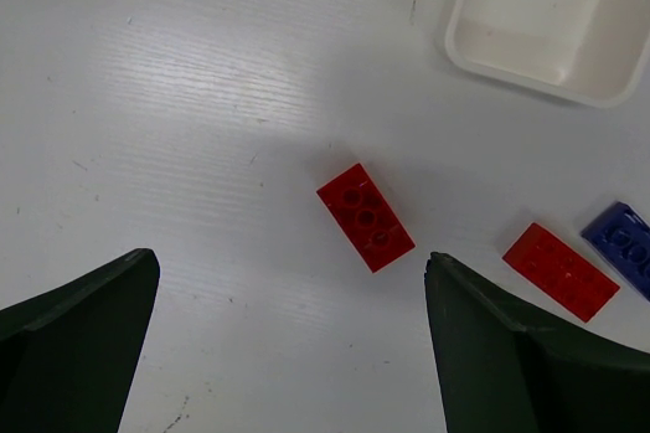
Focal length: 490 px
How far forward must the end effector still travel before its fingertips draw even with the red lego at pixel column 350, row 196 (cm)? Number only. 11.2
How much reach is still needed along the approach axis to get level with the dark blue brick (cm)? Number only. 10.1
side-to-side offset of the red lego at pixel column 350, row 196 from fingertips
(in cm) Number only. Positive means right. +3.4
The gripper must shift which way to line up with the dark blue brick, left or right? right
